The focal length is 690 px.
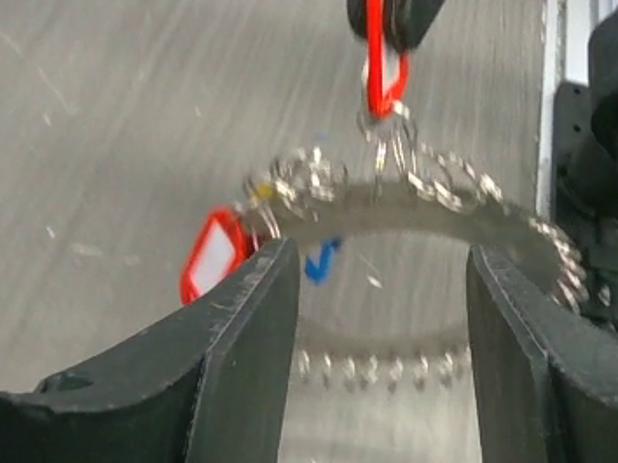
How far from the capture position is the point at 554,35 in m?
0.55

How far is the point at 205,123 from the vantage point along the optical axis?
47.5 centimetres

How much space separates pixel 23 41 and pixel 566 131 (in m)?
0.40

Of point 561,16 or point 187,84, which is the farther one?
point 561,16

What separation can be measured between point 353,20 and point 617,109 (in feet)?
0.81

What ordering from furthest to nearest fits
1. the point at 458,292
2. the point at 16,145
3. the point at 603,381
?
1. the point at 16,145
2. the point at 458,292
3. the point at 603,381

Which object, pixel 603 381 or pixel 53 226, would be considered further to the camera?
pixel 53 226

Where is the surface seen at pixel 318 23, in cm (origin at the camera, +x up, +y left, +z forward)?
(16.5, -0.8, 53.7)

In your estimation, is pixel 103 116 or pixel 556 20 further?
pixel 556 20

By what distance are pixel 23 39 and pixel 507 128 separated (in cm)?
35.5

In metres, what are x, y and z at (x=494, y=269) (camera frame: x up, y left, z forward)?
(-0.007, -0.033, 0.120)

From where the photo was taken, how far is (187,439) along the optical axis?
71 mm

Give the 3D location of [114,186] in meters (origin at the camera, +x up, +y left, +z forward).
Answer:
(0.029, 0.120, 0.444)

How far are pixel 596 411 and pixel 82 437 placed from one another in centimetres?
4.0

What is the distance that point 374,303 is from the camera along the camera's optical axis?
41.5 centimetres

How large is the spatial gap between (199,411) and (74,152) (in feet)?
1.35

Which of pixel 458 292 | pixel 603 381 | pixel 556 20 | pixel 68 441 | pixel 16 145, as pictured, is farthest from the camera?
pixel 556 20

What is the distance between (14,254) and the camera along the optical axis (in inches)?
16.37

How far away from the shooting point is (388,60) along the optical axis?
0.555 ft

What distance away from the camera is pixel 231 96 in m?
0.49

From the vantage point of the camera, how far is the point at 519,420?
0.09 m

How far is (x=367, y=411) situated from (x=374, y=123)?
242mm

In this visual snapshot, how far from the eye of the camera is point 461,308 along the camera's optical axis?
0.42m
